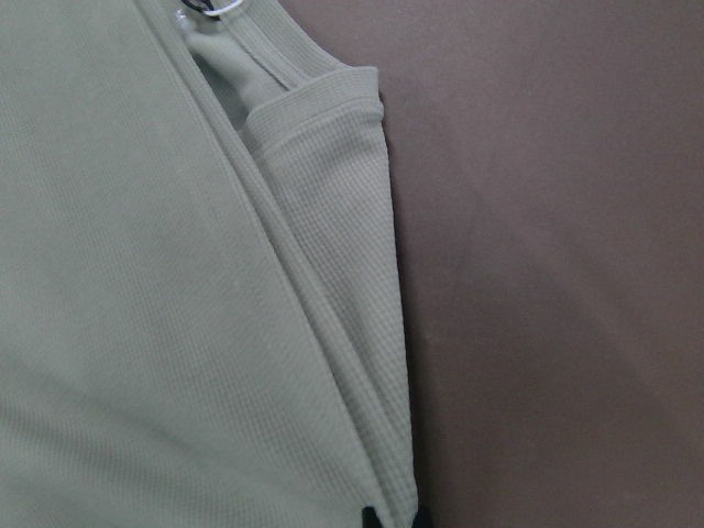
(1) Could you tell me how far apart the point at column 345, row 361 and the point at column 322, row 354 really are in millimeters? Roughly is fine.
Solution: approx. 8 mm
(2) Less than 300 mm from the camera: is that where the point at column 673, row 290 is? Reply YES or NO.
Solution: YES
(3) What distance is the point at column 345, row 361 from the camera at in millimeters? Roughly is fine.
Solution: approx. 174 mm
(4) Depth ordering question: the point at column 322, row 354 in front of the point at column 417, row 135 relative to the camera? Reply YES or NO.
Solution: YES
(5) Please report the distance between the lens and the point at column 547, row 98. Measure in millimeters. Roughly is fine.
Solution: approx. 207 mm
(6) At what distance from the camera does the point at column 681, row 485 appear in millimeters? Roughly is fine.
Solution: approx. 180 mm
